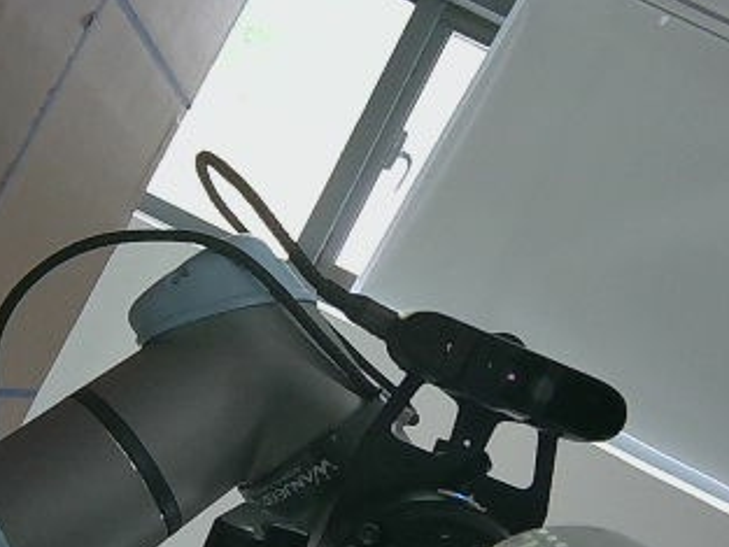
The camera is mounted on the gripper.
Need depth of the surface at (413,185) from the camera. Measure in m. about 2.638 metres
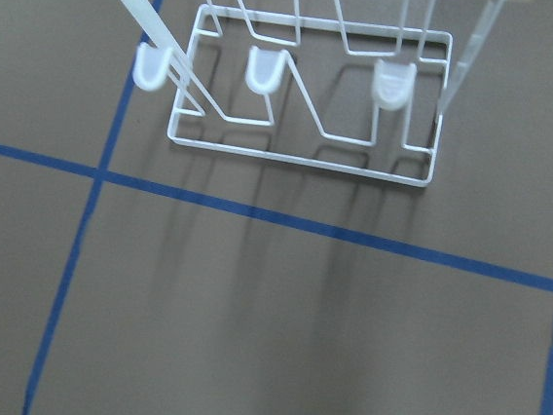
Need depth of the surface at (340,255) from the camera. Measure in m. about 0.373 metres
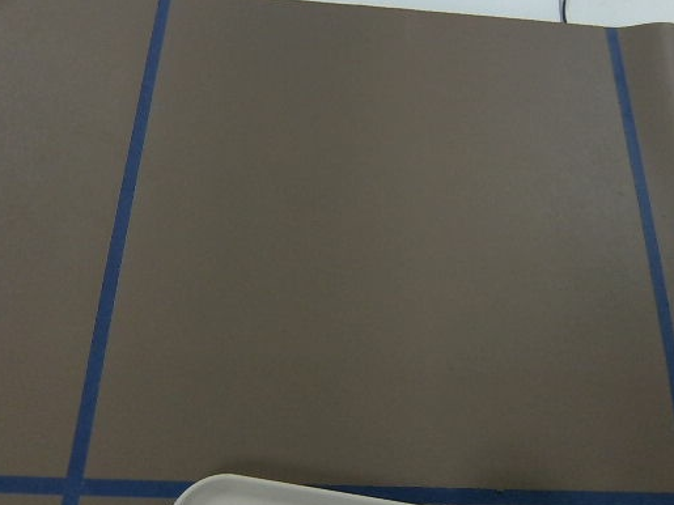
Need depth of the surface at (346,152) from the camera. Measure in m. about 0.477 metres
